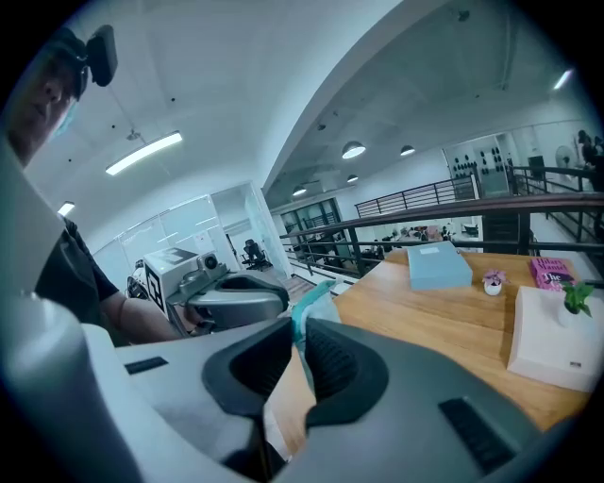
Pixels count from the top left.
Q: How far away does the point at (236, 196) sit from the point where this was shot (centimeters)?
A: Approx. 470.0 centimeters.
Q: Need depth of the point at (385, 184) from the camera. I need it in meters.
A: Approx. 5.725 meters.
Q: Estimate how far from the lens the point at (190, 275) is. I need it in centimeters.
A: Approx. 14.6 centimeters.
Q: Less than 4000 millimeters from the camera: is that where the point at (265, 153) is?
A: Yes.
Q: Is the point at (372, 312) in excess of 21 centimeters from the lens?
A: Yes.
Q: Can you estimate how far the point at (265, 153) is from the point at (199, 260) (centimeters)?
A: Approx. 258.0 centimeters.
